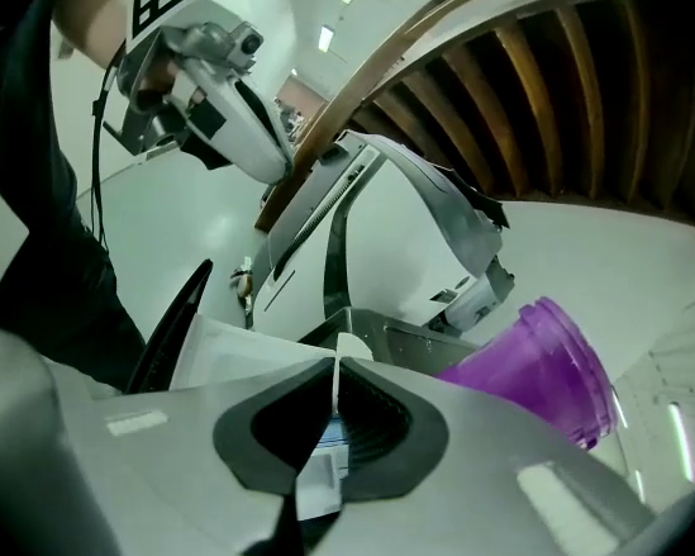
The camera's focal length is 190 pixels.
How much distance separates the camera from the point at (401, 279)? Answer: 42.7 cm
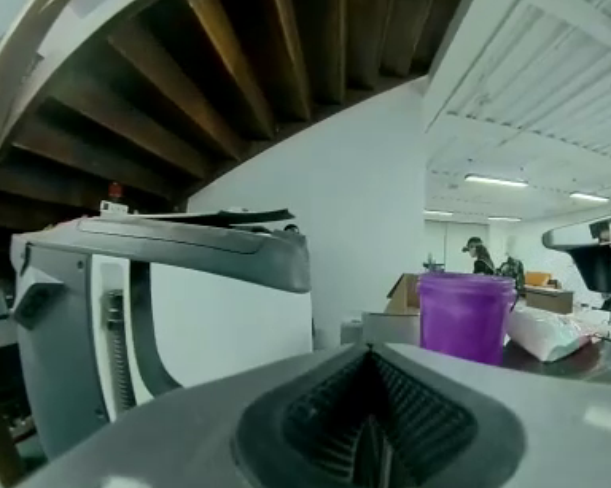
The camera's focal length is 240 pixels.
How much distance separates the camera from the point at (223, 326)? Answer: 37.8 cm
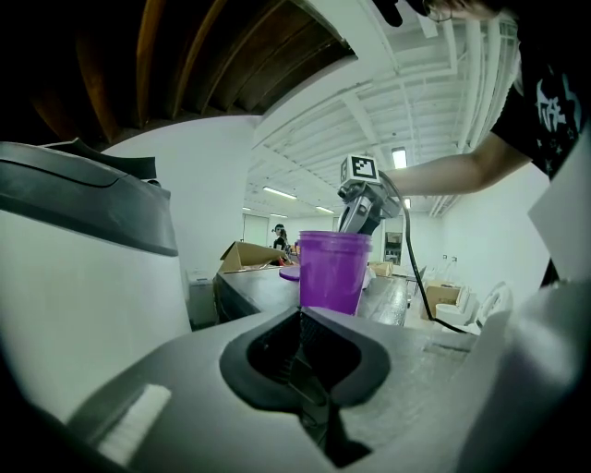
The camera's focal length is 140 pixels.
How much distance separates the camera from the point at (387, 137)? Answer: 156.4 cm
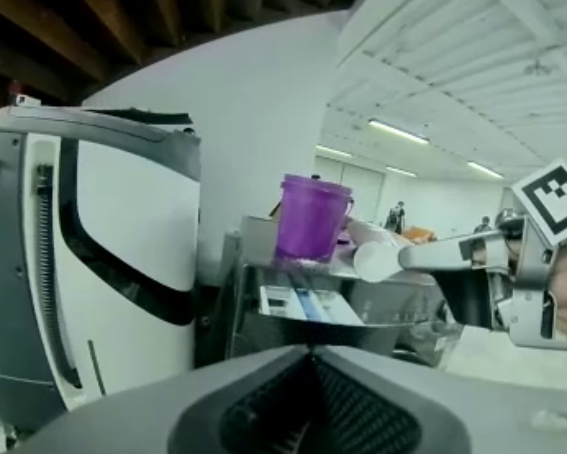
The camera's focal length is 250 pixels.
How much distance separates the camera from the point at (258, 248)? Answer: 52.0 cm
